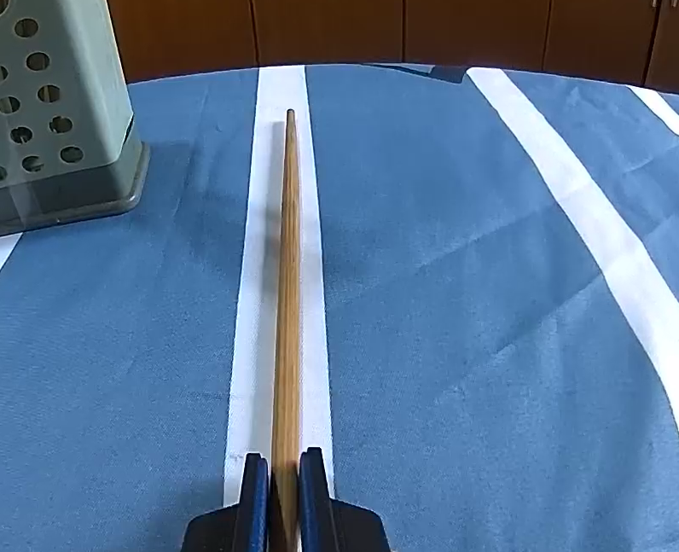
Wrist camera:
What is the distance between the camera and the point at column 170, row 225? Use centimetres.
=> 20.1 cm
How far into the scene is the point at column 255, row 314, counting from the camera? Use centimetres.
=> 16.7 cm
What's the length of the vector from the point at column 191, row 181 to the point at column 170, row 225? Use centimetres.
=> 3.2 cm
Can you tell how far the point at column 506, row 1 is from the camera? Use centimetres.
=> 122.6 cm
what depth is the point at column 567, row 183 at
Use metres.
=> 0.227 m
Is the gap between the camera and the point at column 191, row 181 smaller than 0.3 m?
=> yep
